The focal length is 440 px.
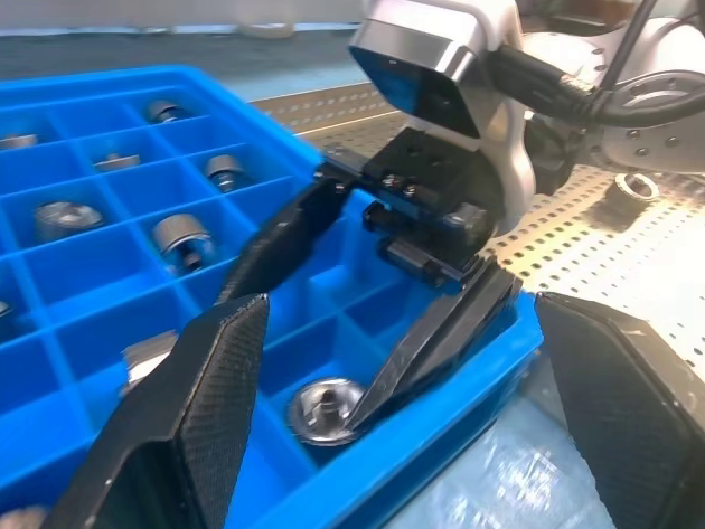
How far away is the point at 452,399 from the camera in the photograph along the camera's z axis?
5.95 inches

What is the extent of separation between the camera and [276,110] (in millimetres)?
417

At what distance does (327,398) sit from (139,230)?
13.8 centimetres

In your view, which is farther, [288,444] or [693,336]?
[693,336]

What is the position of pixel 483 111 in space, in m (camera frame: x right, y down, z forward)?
(0.043, -0.050, 0.141)

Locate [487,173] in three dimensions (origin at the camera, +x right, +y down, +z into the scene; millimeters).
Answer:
(53, -36, 171)

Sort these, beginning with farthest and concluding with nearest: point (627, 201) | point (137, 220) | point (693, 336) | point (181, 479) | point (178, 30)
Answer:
point (178, 30) → point (627, 201) → point (693, 336) → point (137, 220) → point (181, 479)

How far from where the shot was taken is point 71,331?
0.18 meters

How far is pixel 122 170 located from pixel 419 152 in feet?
0.63

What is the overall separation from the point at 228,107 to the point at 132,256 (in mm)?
145

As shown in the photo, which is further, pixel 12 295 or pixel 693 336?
pixel 693 336

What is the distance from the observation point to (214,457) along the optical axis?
69 millimetres

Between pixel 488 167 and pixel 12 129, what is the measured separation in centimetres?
32.6

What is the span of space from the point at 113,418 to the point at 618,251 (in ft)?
1.29

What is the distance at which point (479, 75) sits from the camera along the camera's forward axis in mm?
130

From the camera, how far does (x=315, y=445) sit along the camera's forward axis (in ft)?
0.54

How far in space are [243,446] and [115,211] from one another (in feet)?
0.69

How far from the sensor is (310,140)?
443 mm

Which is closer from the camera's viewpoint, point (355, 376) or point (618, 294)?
point (355, 376)

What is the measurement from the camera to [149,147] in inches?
12.47

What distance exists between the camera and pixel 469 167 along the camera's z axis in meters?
0.17

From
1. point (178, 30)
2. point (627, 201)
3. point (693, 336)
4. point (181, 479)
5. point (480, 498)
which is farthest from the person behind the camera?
point (178, 30)

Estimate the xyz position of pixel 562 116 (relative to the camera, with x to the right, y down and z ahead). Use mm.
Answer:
(63, -45, 130)
